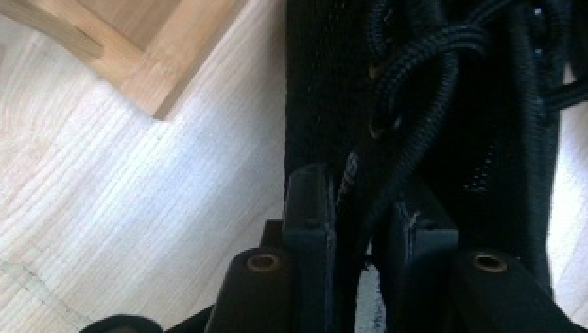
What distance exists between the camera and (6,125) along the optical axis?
0.675 ft

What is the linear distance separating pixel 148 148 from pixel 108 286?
0.223 ft

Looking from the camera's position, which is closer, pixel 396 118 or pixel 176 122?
pixel 396 118

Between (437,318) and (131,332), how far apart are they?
2.21 inches

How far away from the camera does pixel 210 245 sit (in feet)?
0.620

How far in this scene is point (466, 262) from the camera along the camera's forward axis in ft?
0.238

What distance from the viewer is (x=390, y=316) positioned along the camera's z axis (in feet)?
0.272

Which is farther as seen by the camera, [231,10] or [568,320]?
[231,10]

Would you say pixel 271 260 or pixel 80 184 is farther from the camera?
pixel 80 184

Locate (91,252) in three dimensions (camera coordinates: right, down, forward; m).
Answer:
(-0.096, 0.041, 0.197)

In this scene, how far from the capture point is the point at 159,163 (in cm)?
19.4

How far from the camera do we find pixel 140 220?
19.4 cm

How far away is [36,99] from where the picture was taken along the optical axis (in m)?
0.204

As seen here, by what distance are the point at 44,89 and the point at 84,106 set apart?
0.022 meters

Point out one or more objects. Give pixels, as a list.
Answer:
- black laces [469, 44]

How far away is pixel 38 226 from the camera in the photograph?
0.661 ft

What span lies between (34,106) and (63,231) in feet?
0.202

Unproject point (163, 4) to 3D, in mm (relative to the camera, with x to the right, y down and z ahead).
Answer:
(-58, -72, 190)
